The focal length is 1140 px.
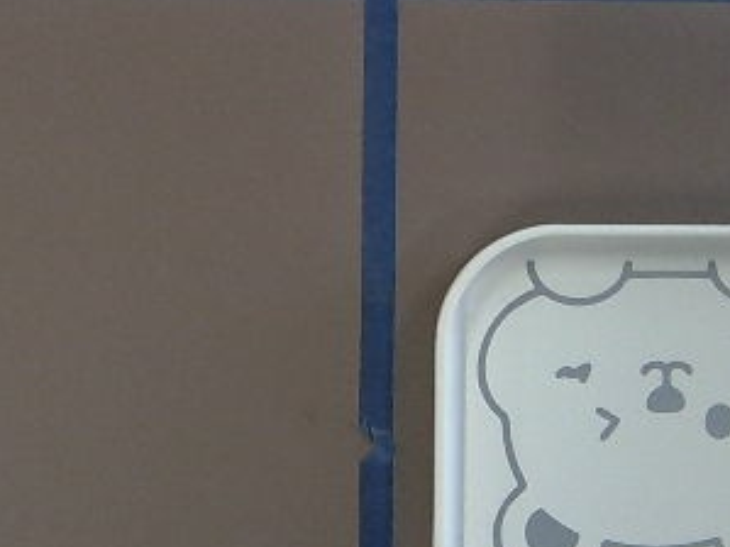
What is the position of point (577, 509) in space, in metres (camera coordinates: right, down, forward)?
(0.063, 0.070, 0.349)

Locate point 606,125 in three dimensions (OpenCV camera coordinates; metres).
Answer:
(0.071, -0.044, 0.340)

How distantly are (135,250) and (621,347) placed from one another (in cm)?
14.7

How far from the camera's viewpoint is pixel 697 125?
0.34m

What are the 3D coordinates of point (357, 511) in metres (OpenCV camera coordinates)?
(-0.002, 0.070, 0.342)

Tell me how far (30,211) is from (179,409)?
0.07 metres

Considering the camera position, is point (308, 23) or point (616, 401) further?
point (616, 401)

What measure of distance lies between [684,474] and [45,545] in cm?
19.1

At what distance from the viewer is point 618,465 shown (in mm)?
350

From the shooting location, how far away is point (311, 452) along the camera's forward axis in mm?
338

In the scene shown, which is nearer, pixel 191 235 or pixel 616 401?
pixel 191 235

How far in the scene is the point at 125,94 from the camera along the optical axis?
319mm

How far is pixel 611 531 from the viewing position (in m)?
0.35

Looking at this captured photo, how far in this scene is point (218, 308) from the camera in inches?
12.97

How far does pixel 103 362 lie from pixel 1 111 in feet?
0.26

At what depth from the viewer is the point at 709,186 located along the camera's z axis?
34.6 cm

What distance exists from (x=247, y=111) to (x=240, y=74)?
0.01m

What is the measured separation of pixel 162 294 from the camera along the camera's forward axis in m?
0.33

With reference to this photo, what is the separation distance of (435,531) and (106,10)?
0.18 meters

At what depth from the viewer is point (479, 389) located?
0.34m
